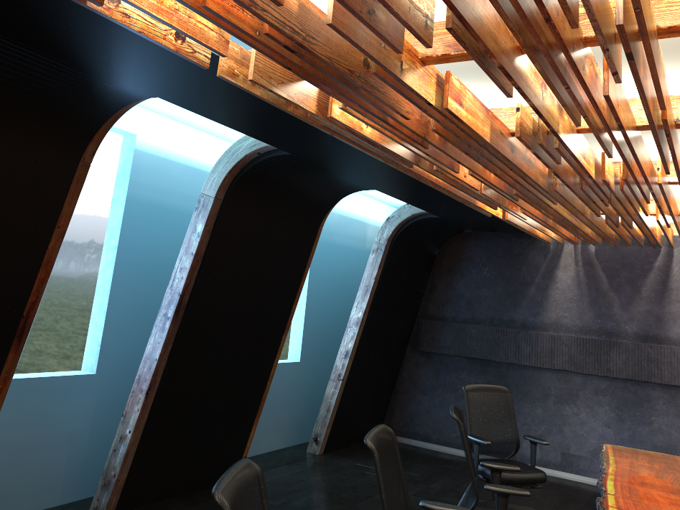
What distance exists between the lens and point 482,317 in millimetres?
9149

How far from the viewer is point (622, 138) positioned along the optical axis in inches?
145

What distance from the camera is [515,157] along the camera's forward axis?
422 centimetres

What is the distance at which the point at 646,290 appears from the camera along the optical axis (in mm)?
8118

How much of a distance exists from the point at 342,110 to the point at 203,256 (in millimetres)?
2542

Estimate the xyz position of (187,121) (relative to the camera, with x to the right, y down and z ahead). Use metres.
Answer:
(-1.59, -1.38, 6.41)

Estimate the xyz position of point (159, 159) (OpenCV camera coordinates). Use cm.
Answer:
(-184, -97, 632)

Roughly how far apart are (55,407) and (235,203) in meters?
2.27

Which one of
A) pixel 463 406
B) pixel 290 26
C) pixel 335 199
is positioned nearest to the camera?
pixel 290 26

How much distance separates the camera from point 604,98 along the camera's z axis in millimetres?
2809

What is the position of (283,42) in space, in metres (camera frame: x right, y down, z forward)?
(-0.23, -0.87, 2.48)

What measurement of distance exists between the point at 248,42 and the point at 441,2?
1.34m

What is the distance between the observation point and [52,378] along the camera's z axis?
5521 millimetres

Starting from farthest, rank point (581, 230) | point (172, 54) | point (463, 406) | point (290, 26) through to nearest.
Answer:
point (463, 406) → point (581, 230) → point (172, 54) → point (290, 26)

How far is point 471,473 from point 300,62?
123 inches

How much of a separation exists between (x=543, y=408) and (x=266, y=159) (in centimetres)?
545

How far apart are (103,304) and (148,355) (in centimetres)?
85

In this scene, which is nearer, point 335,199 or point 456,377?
point 335,199

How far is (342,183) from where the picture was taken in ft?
20.3

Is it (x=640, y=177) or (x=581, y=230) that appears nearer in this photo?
(x=640, y=177)

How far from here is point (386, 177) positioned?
226 inches

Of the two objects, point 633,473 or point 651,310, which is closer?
point 633,473

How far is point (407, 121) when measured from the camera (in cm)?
354
